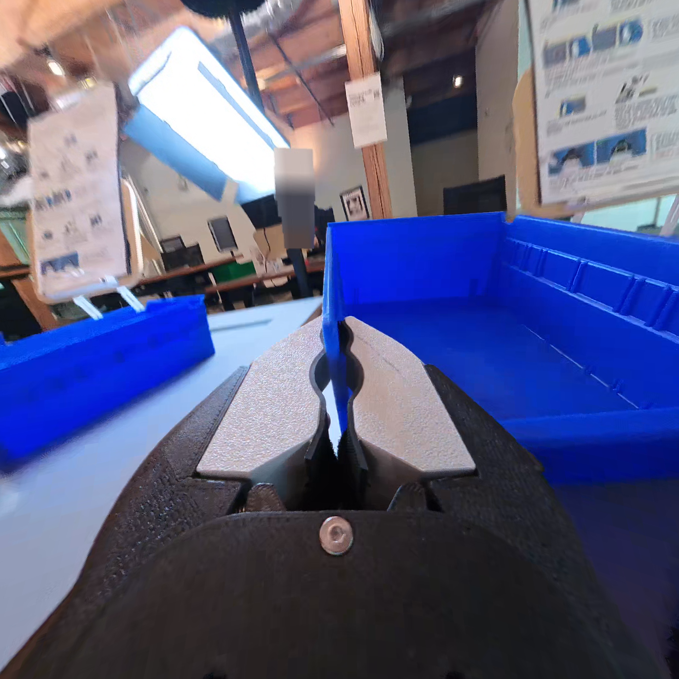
* **direct distance the spot at <70, 165>–the pale back wall at <191, 209> (cm):** 498.8
* **nearest to cam (the spot at <70, 165>|the pale back wall at <191, 209>):** spot at <70, 165>
* **viewer distance to the spot at <139, 434> (cm):** 32.1
* **farther target (the spot at <13, 136>, the spot at <562, 165>):** spot at <13, 136>
* **distance the spot at <190, 503> to the spot at <13, 136> (cm):** 582.9
* **the spot at <190, 503> z-depth (cm):** 5.8
* **estimated 3D distance, the spot at <590, 554> to the spot at <562, 165> (cm):** 53.7
